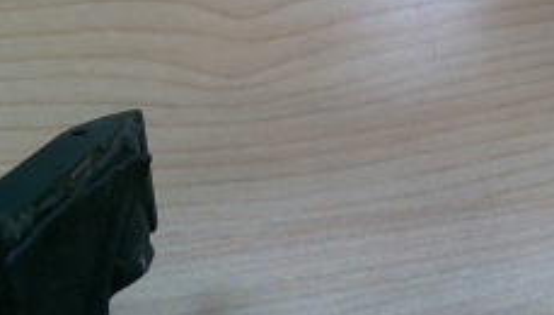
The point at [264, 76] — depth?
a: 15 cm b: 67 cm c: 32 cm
a
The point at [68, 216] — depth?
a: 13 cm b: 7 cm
b
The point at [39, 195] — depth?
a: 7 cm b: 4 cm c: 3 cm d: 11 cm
a
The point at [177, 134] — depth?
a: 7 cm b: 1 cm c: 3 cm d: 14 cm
d
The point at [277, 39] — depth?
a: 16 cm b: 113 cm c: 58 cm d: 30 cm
a
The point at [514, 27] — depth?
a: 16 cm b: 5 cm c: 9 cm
a
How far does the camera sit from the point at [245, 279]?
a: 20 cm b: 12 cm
b
